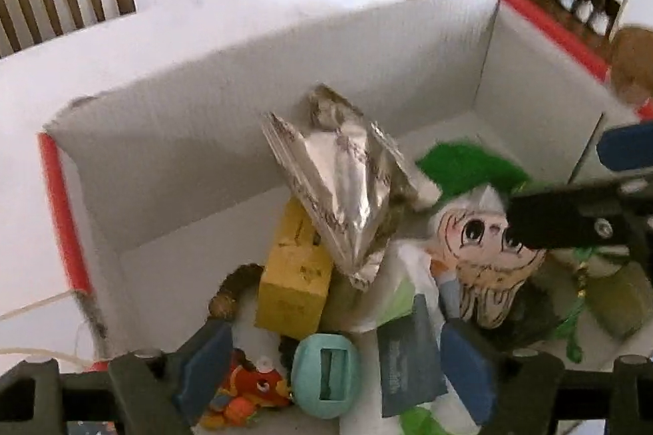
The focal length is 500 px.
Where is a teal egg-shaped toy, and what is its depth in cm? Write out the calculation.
Location: (326, 376)
Edge pixels: (290, 376), (359, 376)
Apparent size = 359 − 290 = 69 px
True size ≈ 3.1 cm
Depth = focal length × true size / apparent size = 500 × 3.1 / 69 = 22.5 cm
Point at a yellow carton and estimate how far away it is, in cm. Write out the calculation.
Location: (293, 282)
Edge pixels: (266, 260), (330, 279)
Apparent size = √((330 − 266)² + (279 − 260)²) = 67 px
True size ≈ 3.1 cm
Depth = focal length × true size / apparent size = 500 × 3.1 / 67 = 23.1 cm
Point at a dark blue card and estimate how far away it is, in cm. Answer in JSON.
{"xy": [406, 362], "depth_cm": 20.3}
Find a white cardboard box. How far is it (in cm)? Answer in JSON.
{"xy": [183, 192], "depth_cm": 27.8}
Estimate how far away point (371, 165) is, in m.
0.25
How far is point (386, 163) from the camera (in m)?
0.26
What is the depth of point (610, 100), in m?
0.24
